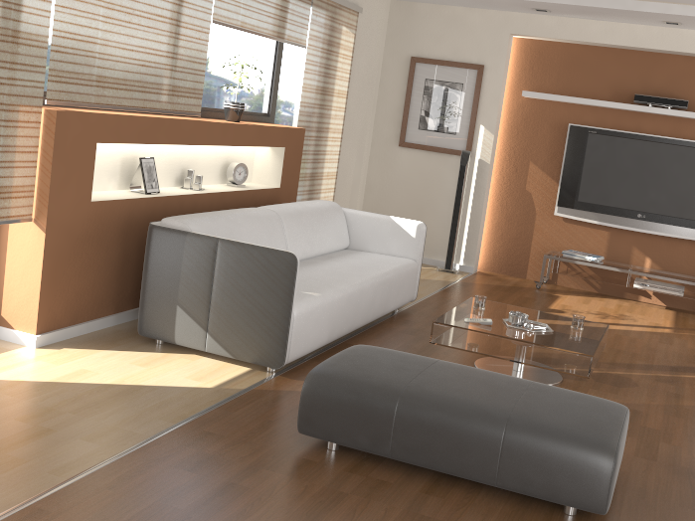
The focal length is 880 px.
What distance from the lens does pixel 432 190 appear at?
859cm

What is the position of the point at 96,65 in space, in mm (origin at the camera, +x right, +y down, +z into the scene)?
(-1326, -1038, 4721)

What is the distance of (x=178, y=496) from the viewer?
3.15 metres

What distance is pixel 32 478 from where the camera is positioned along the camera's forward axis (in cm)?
316

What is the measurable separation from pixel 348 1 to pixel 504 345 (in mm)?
3824

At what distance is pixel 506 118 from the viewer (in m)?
8.48

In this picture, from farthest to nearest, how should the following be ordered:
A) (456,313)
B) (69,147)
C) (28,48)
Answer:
(456,313)
(69,147)
(28,48)

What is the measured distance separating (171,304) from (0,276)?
86 centimetres

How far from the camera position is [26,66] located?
14.0ft

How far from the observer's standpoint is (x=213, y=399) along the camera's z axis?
4.16 metres

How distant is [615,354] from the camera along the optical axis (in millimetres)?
6001

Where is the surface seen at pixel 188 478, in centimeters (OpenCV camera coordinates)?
(-58, 80, 330)

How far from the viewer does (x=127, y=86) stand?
4.99 meters

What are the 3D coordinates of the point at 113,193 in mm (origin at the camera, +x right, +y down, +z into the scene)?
(-1359, -394, 5218)

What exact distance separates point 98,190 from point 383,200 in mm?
4001

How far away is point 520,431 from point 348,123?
5.20 metres

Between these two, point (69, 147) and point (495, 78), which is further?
point (495, 78)

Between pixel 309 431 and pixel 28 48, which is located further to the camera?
pixel 28 48

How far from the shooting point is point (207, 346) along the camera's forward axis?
15.4 feet

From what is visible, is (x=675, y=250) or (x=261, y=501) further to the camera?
(x=675, y=250)

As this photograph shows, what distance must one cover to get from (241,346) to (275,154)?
2.54 metres

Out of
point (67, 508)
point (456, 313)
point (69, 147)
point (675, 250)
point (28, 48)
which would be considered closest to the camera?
point (67, 508)

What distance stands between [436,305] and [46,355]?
320 cm
